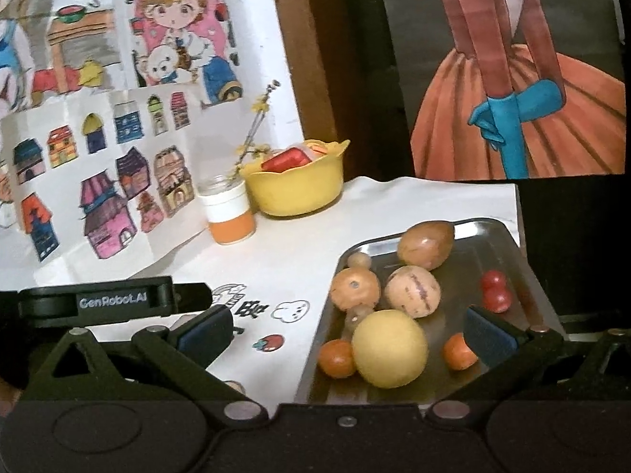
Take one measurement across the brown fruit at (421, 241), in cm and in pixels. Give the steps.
Physical span ≈ 5.4 cm
Edges: (402, 235), (451, 250)
Span in the image = √((451 - 402)² + (250 - 235)²) = 51 px
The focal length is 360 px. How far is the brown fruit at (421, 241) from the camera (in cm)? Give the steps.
Distance from the camera = focal length × physical span / span in the image = 360 × 5.4 / 51 = 38.1 cm
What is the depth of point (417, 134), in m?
0.887
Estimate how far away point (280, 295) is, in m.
0.401
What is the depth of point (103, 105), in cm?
38.2
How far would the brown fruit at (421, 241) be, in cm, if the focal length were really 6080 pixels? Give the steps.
Distance from the camera = focal length × physical span / span in the image = 6080 × 5.4 / 51 = 643.8 cm
